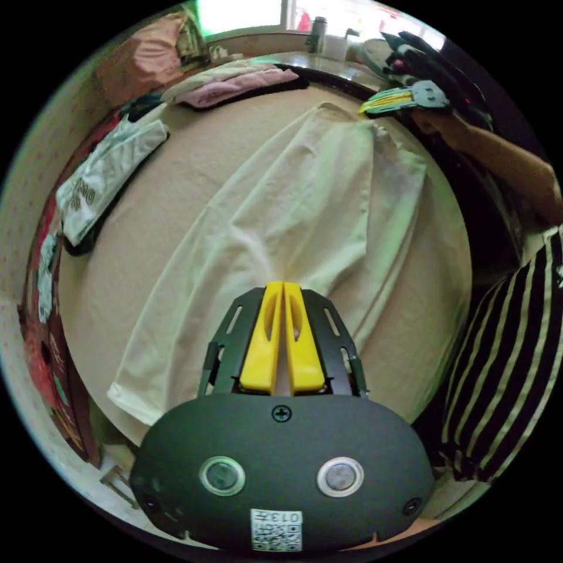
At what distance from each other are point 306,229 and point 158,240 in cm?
20.1

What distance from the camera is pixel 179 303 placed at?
0.178 metres

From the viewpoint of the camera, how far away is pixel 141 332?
0.168 metres

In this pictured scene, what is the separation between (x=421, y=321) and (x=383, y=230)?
0.146 meters

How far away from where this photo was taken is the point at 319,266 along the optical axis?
7.11 inches

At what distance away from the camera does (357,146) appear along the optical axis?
0.644ft

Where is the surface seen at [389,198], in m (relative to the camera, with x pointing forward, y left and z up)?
(0.199, -0.160, 0.133)

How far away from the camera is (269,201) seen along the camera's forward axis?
188mm

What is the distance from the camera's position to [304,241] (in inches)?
7.13

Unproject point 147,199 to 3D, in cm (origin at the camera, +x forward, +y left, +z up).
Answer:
(19.1, 22.6, 14.1)

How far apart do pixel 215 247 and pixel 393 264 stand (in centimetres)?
22.7

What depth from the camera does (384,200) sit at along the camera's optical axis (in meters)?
0.198

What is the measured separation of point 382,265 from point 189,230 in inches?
9.95

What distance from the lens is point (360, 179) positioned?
193 mm

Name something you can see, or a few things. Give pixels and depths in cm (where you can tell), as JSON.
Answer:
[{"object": "tan bed sheet", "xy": [175, 146]}, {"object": "beige long sleeve", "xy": [294, 194], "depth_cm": 19.1}]
